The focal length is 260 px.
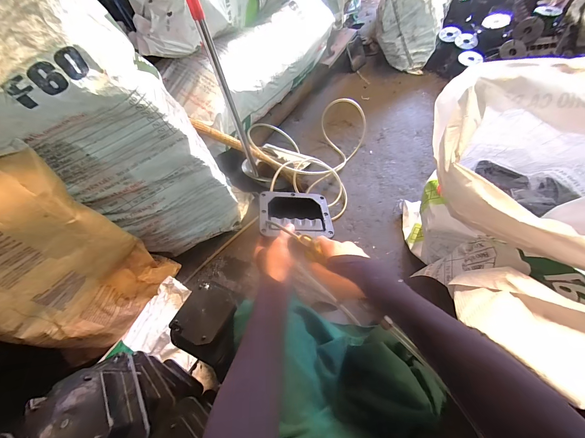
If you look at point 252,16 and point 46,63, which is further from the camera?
point 252,16

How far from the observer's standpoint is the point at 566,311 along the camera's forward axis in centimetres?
33.8

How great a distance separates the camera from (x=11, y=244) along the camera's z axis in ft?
1.73

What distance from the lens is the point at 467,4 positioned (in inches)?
78.38

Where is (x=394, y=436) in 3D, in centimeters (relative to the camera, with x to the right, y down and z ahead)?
(15.3, 32.8, 39.1)

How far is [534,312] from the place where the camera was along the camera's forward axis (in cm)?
36.2

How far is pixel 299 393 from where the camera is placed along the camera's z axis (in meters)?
0.39

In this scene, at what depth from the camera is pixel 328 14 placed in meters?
1.30

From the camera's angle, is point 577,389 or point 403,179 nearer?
point 577,389

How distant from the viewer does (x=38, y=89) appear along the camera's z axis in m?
0.46

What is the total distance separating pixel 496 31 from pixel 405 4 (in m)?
0.56

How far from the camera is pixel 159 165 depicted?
70.5 cm

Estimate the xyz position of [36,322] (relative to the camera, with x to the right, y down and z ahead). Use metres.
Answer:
(-0.613, 0.248, 0.623)

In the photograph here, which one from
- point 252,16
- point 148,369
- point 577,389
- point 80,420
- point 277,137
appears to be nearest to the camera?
point 577,389

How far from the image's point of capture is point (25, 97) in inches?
17.94

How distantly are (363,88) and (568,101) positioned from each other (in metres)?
1.32

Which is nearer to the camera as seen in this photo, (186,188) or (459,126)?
(459,126)

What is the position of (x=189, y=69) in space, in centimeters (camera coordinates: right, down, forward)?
(-40.0, -58.1, 100.9)

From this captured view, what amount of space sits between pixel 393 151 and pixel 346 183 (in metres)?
0.28

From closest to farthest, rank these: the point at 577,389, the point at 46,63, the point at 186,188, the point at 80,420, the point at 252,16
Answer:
1. the point at 577,389
2. the point at 80,420
3. the point at 46,63
4. the point at 186,188
5. the point at 252,16

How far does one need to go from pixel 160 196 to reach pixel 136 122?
243 millimetres

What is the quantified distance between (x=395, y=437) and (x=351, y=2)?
6.703 feet

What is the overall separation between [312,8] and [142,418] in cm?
163.1
